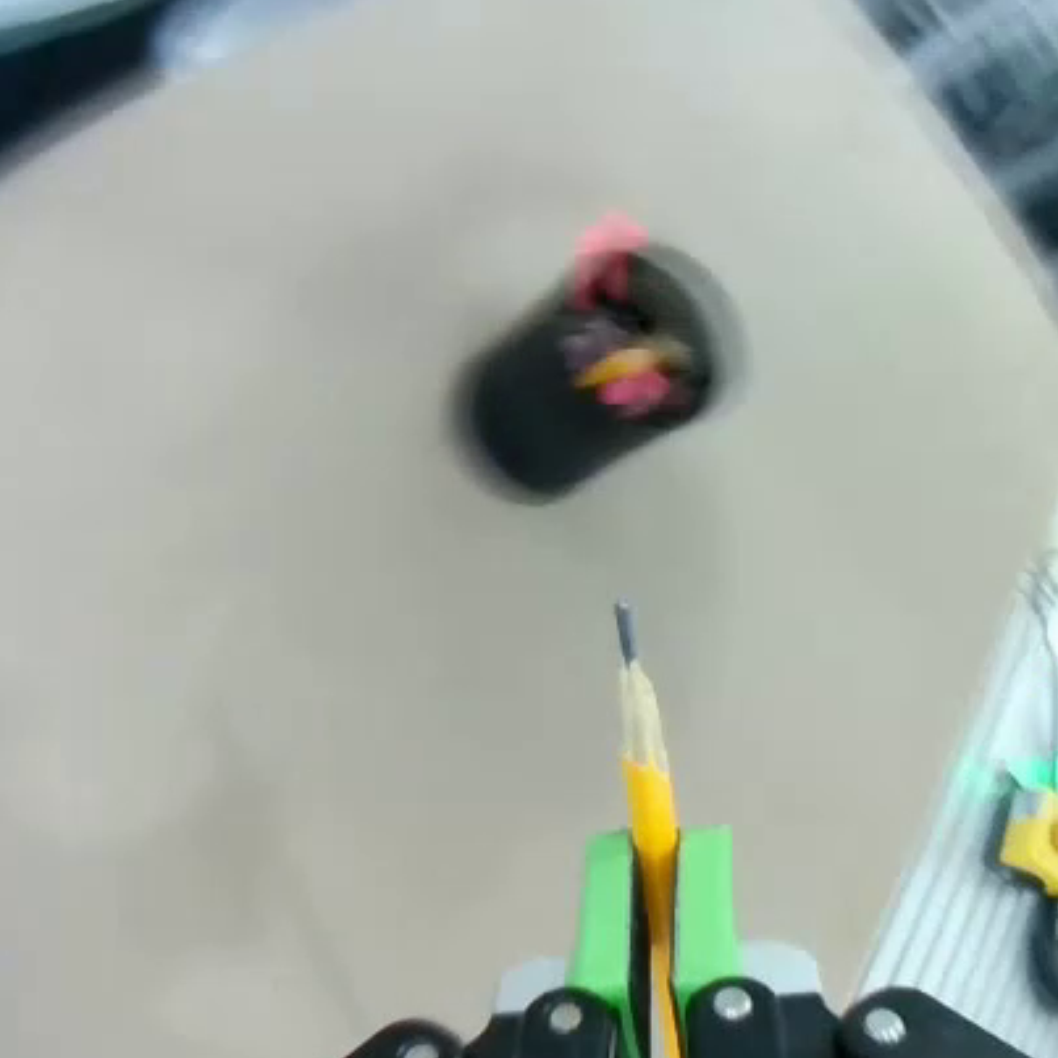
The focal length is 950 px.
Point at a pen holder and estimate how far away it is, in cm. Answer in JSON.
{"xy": [547, 429], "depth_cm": 38.7}
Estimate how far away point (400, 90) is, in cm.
43.2
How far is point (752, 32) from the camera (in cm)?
61.3
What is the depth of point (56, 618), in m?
0.313
